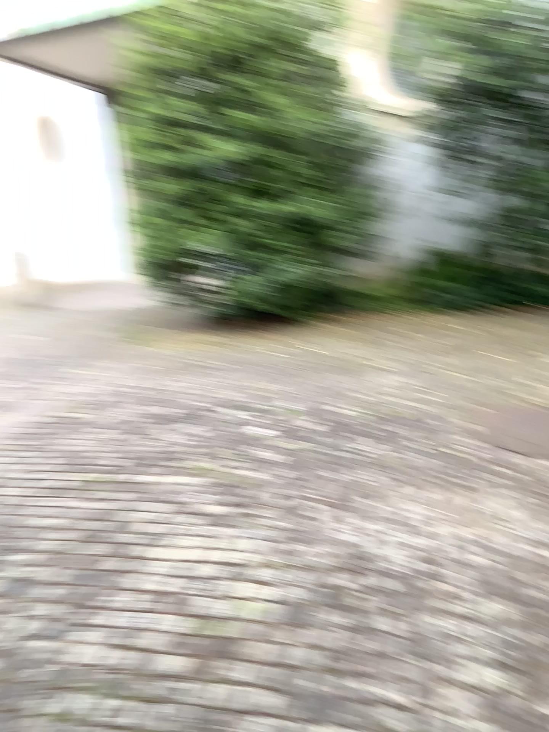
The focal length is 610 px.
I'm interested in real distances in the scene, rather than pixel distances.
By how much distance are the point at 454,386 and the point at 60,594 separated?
130 inches

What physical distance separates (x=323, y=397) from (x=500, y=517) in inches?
83.4

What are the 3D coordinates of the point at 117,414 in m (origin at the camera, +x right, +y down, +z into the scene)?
(-1.24, 0.40, 4.78)

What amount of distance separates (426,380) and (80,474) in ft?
9.07

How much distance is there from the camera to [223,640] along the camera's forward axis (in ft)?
6.98

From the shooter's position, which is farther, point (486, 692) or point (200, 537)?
point (200, 537)

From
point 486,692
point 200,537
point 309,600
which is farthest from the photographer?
point 200,537

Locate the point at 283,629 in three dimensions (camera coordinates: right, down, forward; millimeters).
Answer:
(26, 938, 2154)

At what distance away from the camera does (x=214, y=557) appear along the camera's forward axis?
2.66m

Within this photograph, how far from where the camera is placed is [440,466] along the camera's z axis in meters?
3.33

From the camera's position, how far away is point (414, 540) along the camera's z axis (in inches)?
103

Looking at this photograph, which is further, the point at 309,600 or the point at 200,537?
the point at 200,537

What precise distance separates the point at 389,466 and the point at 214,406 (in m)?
1.76

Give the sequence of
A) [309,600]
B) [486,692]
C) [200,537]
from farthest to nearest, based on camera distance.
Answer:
1. [200,537]
2. [309,600]
3. [486,692]

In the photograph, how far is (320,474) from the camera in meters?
3.38

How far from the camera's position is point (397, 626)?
6.90 ft

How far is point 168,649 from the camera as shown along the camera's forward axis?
2.12m

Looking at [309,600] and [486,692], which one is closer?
[486,692]

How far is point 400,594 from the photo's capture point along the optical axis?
227 cm

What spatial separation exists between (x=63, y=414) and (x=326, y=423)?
2.19m

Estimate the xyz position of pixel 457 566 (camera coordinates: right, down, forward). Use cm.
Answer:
(72, 80, 240)

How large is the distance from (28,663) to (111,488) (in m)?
1.38

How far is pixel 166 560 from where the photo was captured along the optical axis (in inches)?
105
